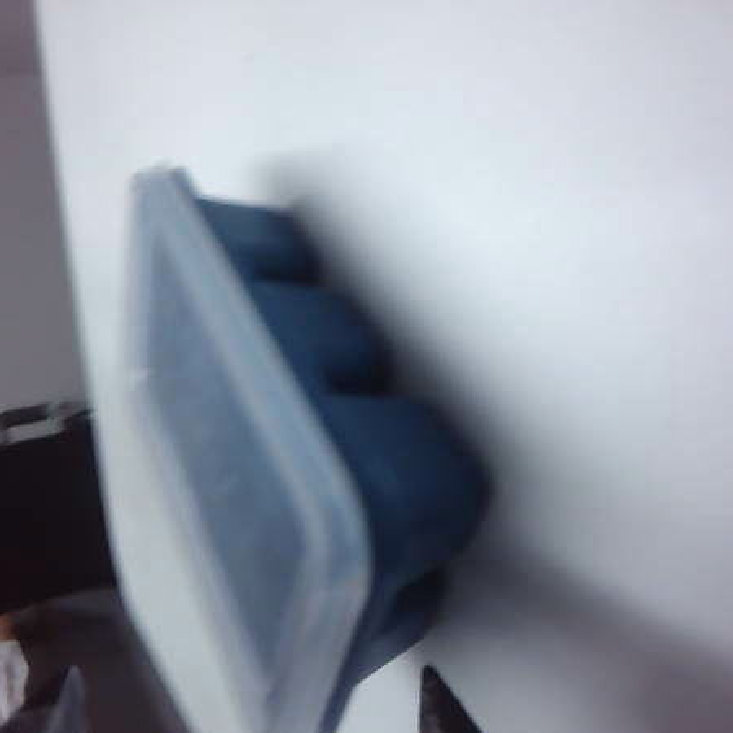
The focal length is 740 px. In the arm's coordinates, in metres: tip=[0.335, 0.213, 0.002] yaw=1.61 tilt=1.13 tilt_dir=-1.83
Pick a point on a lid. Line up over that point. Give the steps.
Lid: pixel (227, 489)
Going straight down, the gripper lands at: (581, 582)
Offset right in the image ≈ -0.061 m
Offset up in the image ≈ -0.002 m
Image right, in the arm's axes = (cos(yaw), sin(yaw)) = (cos(1.61), sin(1.61)) = (-0.039, 0.999)
Image up, in the arm's axes = (-sin(yaw), cos(yaw)) = (-0.999, -0.039)
Move = offset right × image right + offset up × image up = -0.061 × (-0.039, 0.999) + (-0.002) × (-0.999, -0.039) = (0.004, -0.061) m
New position = tip + move = (0.335, 0.213) + (0.004, -0.061) = (0.339, 0.152) m
Length of the move = √(0.004² + (-0.061)²) = 0.061 m
Already lined up (within 0.02 m)? 0.061 ≥ 0.02, so no
